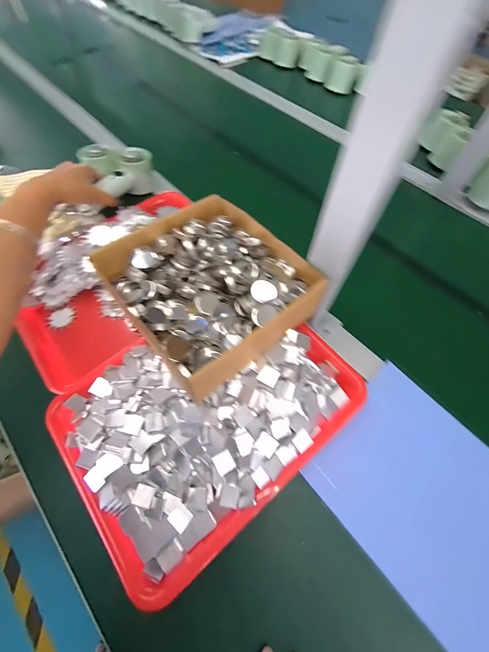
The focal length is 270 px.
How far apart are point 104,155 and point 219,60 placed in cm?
60.2

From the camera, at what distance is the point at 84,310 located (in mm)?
416

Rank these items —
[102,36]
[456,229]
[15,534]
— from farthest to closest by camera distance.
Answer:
[102,36], [15,534], [456,229]

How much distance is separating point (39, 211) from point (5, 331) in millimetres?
189

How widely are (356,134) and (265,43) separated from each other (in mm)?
903

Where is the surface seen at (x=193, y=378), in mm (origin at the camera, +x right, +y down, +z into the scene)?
(-46, 48, 250)

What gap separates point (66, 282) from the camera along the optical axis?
0.41 m

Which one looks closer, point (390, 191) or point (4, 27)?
point (390, 191)

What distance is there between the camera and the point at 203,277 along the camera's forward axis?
0.34 m

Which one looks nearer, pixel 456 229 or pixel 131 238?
pixel 131 238

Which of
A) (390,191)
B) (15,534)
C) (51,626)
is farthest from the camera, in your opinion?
(15,534)

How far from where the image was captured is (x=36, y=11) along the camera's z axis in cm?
103.8

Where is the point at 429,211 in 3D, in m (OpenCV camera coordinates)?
(0.444, -0.275, 0.658)

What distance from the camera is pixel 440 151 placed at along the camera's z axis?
1.992 feet

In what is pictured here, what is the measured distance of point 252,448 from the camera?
0.31 meters

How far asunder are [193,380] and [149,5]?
143.9 centimetres

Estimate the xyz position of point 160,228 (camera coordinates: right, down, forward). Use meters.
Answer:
(-0.109, -0.126, 0.355)

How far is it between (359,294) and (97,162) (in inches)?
27.45

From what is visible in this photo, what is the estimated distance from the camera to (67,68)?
1.28m

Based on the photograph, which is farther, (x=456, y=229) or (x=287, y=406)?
(x=456, y=229)

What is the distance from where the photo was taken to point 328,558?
0.950ft

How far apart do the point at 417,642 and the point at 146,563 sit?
0.27m

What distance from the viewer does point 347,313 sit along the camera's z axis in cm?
82.1
